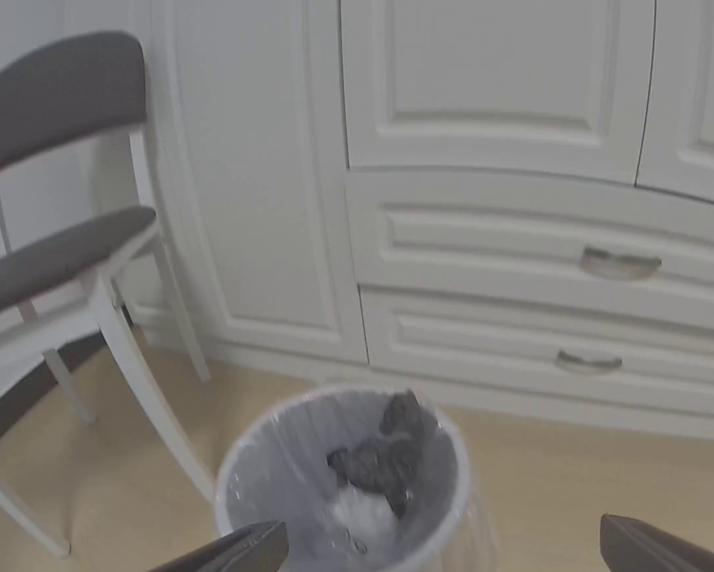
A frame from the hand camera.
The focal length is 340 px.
[request] Order the point at (343, 532) and the point at (169, 167) by distance to the camera: which is closest?
[reply] It looks like the point at (343, 532) is nearer.
[request] what depth is the point at (438, 467) at
[inches]
[reply] The depth is 10.9 inches.
[request] Estimate depth: the point at (190, 105). [inches]
[reply] 23.2 inches.
[request] Which of the two, the point at (649, 292) or the point at (175, 543), is further from the camera?
[reply] The point at (175, 543), by depth.
[request] I want to know how far the point at (252, 85) is from the camera. [inches]
[reply] 20.7 inches or so.
[request] In three-dimensional space, how far apart are the point at (169, 167) and the point at (438, 467)? [inches]
[reply] I get 28.6 inches.
